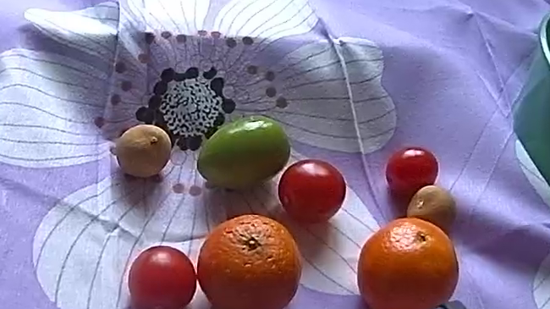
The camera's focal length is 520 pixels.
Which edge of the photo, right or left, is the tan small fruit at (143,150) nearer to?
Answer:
Left
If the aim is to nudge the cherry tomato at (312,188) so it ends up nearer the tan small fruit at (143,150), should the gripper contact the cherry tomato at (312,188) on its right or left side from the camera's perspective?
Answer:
Right
